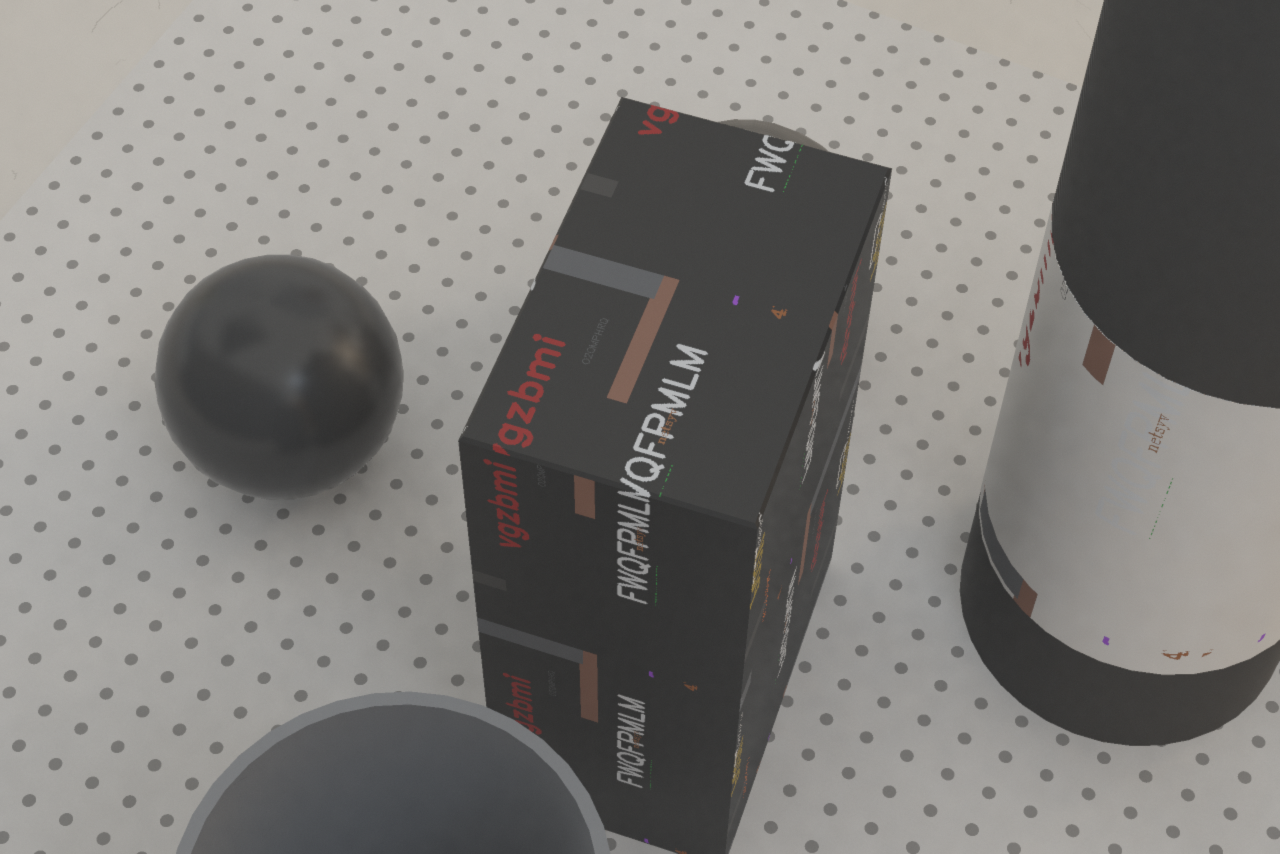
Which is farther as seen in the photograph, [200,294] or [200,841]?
[200,294]

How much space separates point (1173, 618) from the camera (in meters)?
0.526

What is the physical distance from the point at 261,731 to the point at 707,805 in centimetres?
12.5

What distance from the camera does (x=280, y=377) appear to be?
57.2cm

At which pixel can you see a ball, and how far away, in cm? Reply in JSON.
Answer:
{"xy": [279, 376], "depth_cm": 57.1}

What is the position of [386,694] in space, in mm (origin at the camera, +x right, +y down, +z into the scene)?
(-53, 56, 462)

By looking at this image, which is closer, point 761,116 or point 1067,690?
point 1067,690

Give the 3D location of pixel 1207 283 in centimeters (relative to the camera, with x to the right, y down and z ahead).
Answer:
(11.0, -2.8, 43.0)

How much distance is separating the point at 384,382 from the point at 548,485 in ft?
0.528

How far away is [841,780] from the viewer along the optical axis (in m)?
0.575

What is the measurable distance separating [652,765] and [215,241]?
240mm

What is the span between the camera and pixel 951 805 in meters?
0.571

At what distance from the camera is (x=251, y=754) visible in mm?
454

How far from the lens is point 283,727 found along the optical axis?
0.457m

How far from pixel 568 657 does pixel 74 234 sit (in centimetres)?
26.2

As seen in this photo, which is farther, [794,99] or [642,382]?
[794,99]

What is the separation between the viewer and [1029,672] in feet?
1.883

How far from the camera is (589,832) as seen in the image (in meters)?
0.446
